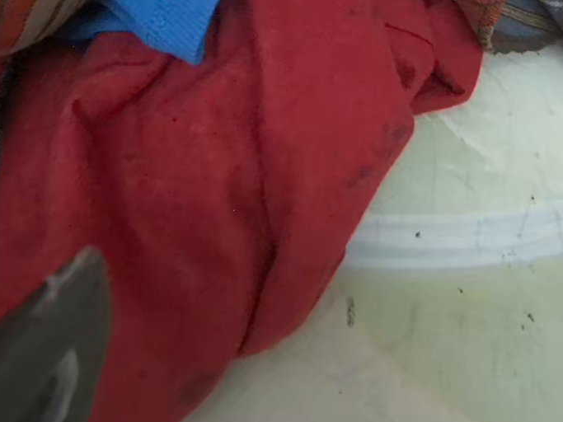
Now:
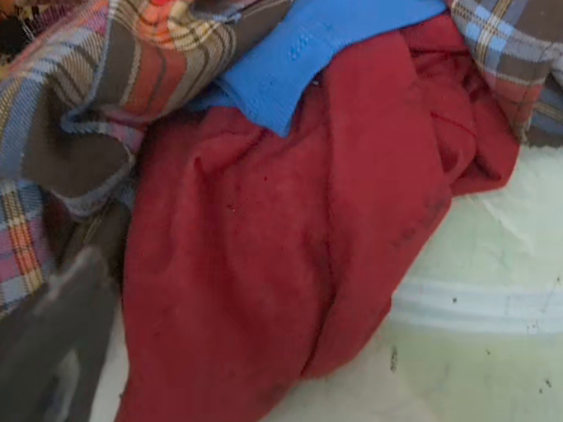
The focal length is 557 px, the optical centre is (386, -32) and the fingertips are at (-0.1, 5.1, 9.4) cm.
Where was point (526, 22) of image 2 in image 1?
out of view
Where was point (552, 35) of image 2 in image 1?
out of view
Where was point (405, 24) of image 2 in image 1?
out of view
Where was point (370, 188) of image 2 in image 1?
[312, 120]
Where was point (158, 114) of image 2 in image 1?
[14, 47]
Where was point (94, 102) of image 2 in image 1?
out of view
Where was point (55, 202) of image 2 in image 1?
out of view
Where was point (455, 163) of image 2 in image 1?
[412, 80]
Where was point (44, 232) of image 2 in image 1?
out of view
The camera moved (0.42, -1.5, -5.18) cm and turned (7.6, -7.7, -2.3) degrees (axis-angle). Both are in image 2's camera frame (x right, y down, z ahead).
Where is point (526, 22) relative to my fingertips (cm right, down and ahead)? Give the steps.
Same point in image 1: out of view, so can't triangulate
Depth ≈ 28.2 cm
Right of the camera = (x − centre x) × depth / focal length = (526 − 386) × 28.2 / 557 = 7.1 cm
Down from the camera = (y − centre y) × depth / focal length = (22 − (-32)) × 28.2 / 557 = 2.7 cm
From the fingertips = (right, down, depth) − fingertips = (7.1, 2.7, 28.2) − (-0.1, 5.1, 9.4) = (7.2, -2.4, 18.8) cm
Would the fingertips close on that exact spot? no
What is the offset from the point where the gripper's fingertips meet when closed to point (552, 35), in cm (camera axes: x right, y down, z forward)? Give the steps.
Same point in image 1: out of view, so can't triangulate
Depth ≈ 27.8 cm
Right of the camera ≈ 8.3 cm
Down from the camera ≈ 3.1 cm
From the fingertips = (right, down, depth) − fingertips = (8.3, 3.1, 27.8) − (-0.1, 5.1, 9.4) = (8.4, -2.0, 18.4) cm
Would the fingertips close on that exact spot? no
